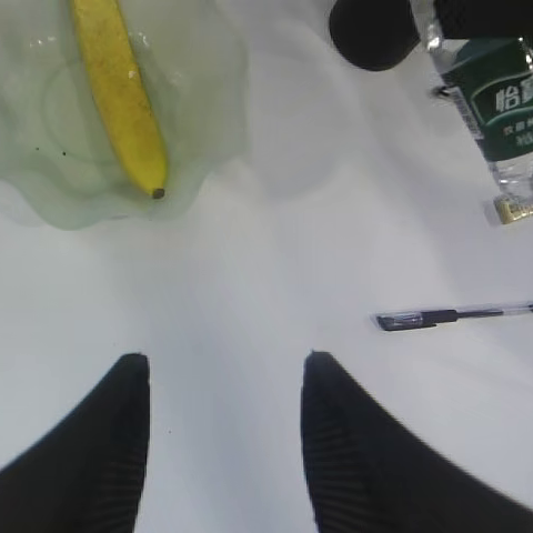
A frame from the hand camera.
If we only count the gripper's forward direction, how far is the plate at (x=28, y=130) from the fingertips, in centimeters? 31 cm
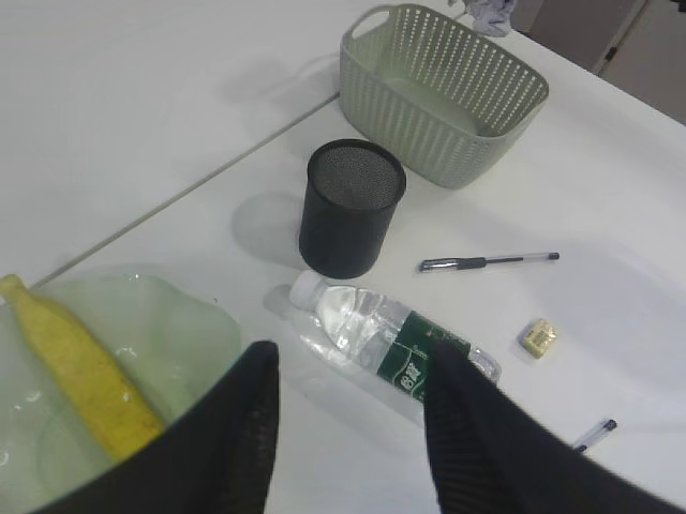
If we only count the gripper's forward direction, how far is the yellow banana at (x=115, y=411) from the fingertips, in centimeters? 19 cm
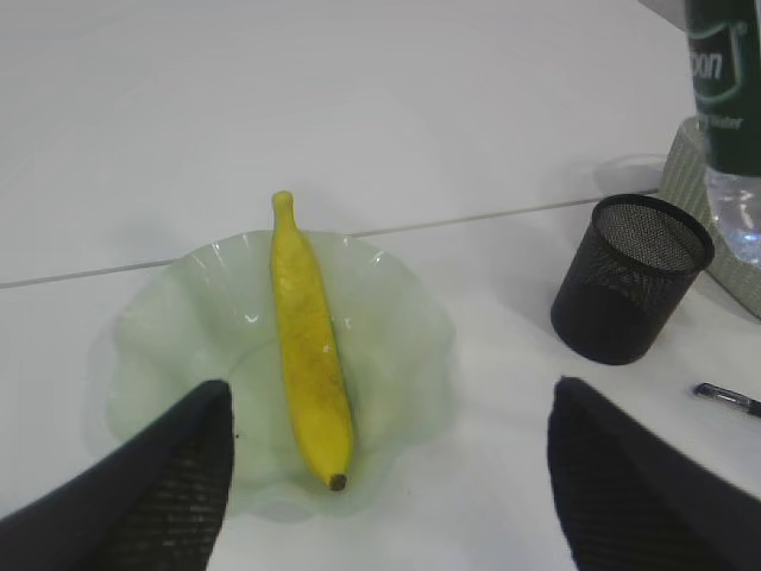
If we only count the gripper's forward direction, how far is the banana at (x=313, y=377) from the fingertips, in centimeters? 22 cm
